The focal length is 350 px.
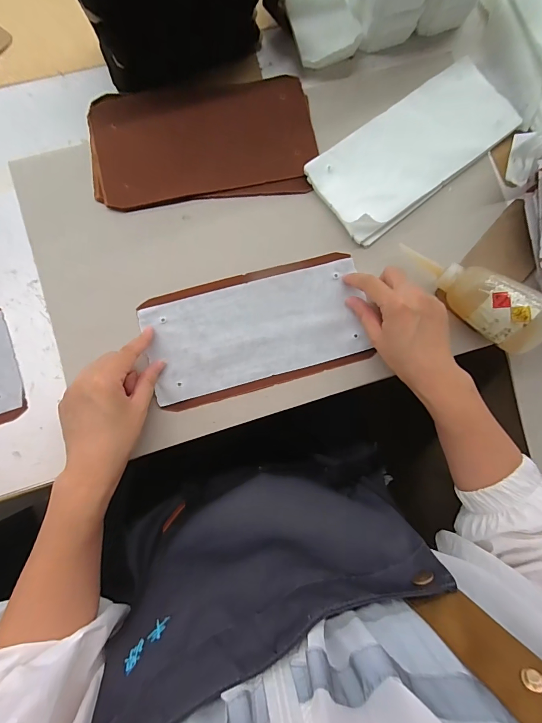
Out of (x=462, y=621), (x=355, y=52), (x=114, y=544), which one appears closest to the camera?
(x=462, y=621)

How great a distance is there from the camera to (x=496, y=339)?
1.251 feet

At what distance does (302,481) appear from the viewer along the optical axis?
13.89 inches

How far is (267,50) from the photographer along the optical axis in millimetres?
439

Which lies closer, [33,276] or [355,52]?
[33,276]

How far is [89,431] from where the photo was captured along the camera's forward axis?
1.027ft

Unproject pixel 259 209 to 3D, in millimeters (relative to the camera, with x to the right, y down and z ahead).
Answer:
(-14, -183, 425)

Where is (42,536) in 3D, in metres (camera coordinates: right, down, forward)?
(-0.202, 0.155, 0.312)

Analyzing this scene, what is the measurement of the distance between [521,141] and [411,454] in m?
0.476

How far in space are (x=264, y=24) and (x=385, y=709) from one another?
649 millimetres

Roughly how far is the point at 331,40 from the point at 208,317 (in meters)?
0.341

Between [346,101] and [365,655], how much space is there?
54.5cm

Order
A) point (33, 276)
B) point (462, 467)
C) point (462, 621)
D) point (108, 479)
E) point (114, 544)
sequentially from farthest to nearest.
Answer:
point (114, 544)
point (33, 276)
point (462, 467)
point (108, 479)
point (462, 621)

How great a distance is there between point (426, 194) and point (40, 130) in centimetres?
45.6

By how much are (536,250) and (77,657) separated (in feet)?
1.903

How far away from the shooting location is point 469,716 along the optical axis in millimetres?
173

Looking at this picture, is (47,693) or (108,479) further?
(108,479)

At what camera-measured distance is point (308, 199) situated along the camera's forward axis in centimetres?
42.4

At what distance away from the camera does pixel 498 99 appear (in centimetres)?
42.5

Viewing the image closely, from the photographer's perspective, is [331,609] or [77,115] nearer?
[331,609]

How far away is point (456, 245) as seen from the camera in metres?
0.426

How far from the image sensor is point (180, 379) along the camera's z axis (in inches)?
15.25

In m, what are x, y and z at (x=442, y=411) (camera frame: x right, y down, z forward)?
(0.166, 0.048, 0.343)
